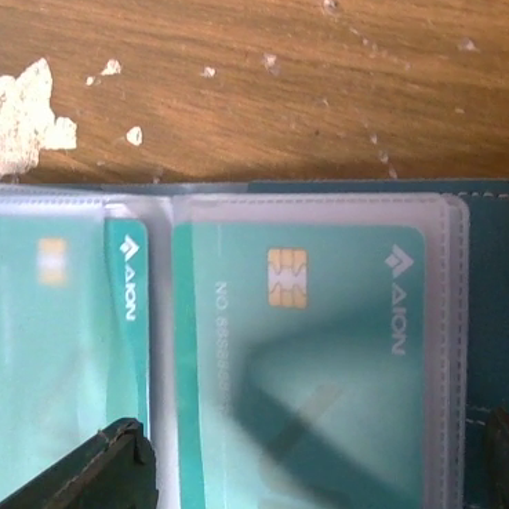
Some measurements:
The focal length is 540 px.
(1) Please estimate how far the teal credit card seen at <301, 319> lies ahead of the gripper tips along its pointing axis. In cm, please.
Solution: 1.4 cm
